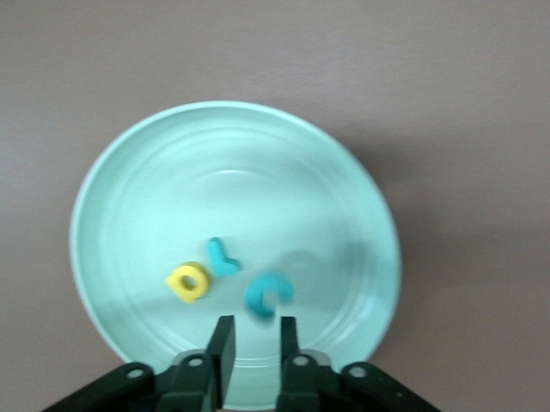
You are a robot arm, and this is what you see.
Q1. What is the distance between the camera and the green plate located at <113, 215>, in m?
A1. 0.210 meters

Q2. Roughly how far is the green plate located at <113, 215> from the spot at <120, 209> in the actual scene, in m?
A2. 0.007 meters

Q3. the depth at the spot at <158, 218>, in m?
A3. 0.216 meters

Q4. Taking 0.5 meters as the threshold, is the spot at <19, 108> beyond it from the camera?
A4. no

Q5. How much distance separates the camera from the spot at <264, 24>, in m?
A5. 0.187 meters

Q6. Depth estimate for the spot at <120, 209>, please. (Unit: m)
A6. 0.211 meters

Q7. How far away from the viewer does the spot at <92, 313> sit, in m?
A7. 0.214 meters

Q8. How far into the scene is the spot at <318, 292>, counting from the camera, in m?
A8. 0.215 meters

